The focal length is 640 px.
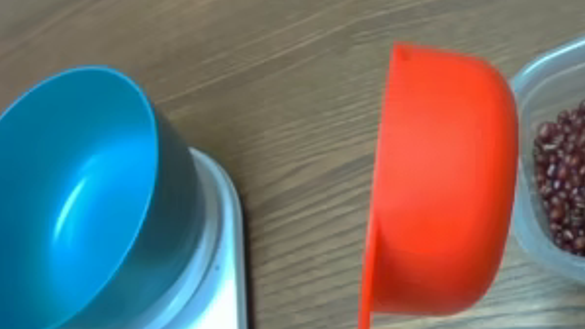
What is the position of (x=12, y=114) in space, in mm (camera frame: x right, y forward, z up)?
(-177, 441, 31)

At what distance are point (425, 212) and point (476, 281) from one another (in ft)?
0.059

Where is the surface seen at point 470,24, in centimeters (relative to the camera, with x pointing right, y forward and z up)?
(11.8, 41.6, 9.2)

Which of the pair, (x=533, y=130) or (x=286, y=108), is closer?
(x=533, y=130)

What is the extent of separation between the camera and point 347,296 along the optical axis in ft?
1.245

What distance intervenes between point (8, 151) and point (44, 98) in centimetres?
4.4

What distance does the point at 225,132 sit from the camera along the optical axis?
486mm

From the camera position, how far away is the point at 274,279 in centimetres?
41.1

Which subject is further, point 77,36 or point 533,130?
point 77,36

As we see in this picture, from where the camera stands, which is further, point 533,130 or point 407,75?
point 533,130

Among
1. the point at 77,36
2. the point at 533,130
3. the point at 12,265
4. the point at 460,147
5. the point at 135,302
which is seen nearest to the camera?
the point at 460,147

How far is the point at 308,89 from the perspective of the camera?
0.463m

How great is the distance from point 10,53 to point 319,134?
1.267ft

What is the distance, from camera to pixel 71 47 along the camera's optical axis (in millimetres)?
631

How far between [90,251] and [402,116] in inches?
14.43

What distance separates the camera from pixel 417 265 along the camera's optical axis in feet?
0.379

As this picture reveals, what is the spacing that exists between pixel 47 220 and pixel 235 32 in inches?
7.84

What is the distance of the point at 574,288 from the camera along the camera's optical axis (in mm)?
312

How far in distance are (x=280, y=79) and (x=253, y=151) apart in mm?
59

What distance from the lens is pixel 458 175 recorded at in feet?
0.377

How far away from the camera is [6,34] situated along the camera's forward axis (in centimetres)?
69.8

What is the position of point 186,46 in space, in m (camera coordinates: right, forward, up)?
(-0.084, 0.550, 0.096)

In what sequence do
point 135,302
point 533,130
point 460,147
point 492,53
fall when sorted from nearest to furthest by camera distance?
point 460,147
point 533,130
point 135,302
point 492,53
